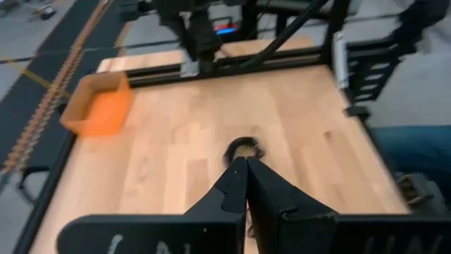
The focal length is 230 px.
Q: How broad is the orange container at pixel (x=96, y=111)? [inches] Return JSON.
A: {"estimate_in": 6.1}
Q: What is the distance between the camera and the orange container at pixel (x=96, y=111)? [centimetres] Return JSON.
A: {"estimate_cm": 64.9}
